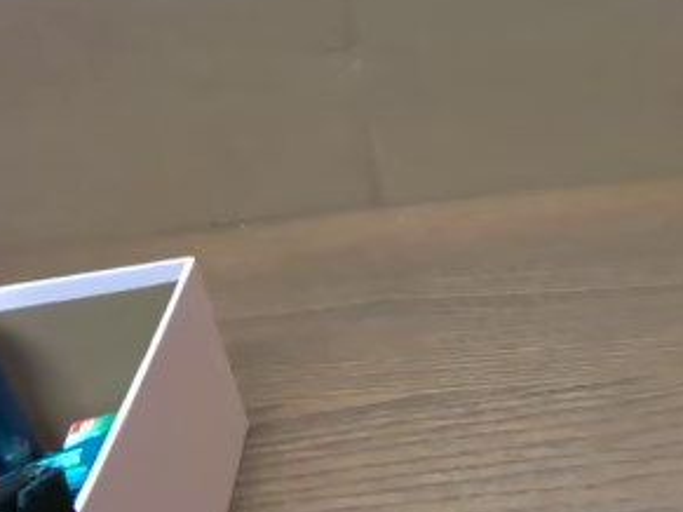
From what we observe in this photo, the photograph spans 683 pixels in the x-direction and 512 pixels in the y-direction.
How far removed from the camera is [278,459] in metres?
0.391

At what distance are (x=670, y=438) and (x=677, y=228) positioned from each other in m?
0.210

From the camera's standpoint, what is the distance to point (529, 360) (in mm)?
415

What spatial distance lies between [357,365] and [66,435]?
0.159 meters

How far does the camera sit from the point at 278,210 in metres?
0.649

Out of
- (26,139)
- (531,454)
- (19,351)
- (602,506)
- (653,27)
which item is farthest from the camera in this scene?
(26,139)

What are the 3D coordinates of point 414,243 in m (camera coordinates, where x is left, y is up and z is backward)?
(-0.056, 0.010, -0.569)

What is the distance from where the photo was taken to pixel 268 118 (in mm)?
609

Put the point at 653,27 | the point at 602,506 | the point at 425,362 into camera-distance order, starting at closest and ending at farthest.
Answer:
the point at 602,506 → the point at 425,362 → the point at 653,27

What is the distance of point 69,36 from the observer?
0.609m

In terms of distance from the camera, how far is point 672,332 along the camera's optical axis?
407mm

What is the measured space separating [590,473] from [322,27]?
1.229 feet

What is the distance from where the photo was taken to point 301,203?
641 millimetres

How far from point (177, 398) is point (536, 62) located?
0.368 meters

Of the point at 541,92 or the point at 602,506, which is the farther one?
the point at 541,92

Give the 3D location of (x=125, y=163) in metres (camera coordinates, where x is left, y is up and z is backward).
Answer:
(0.177, 0.078, -0.654)

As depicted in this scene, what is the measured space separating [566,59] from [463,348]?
0.241 m

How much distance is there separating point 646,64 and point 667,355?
242mm

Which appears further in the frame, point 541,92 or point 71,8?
point 71,8

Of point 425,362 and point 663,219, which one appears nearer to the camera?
point 425,362

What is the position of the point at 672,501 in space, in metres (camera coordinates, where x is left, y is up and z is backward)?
(-0.139, -0.103, -0.309)

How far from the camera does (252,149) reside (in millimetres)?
625

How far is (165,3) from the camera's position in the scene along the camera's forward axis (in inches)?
22.87
